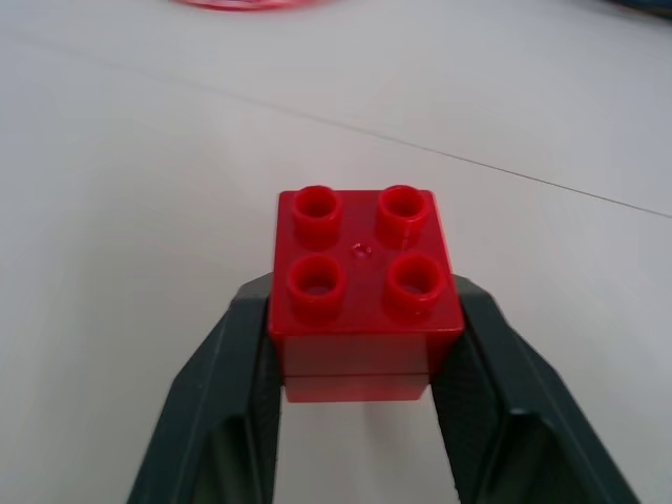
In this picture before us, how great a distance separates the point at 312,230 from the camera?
75mm

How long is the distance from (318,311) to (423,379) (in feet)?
0.097

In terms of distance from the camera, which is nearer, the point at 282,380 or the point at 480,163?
the point at 282,380

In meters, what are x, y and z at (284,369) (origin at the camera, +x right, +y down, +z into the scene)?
(-0.008, 0.022, 0.076)

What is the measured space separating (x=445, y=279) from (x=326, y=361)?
26mm

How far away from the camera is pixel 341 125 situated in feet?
0.649

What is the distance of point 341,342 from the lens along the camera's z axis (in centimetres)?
6.8

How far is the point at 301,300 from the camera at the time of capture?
2.55 inches

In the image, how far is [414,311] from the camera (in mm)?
67

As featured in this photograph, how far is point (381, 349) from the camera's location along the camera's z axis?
7.0 centimetres

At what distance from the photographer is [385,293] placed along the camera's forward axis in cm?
6.9

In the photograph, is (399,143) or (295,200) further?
(399,143)

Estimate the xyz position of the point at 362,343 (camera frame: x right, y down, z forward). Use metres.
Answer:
(0.006, 0.016, 0.068)

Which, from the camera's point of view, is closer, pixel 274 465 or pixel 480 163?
pixel 274 465

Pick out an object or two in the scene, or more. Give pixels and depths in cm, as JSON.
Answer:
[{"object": "red cube", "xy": [363, 285], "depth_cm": 7.1}]

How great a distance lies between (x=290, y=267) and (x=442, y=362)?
0.108 feet

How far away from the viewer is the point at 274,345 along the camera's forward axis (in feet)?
0.227

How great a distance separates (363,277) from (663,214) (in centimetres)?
15.4
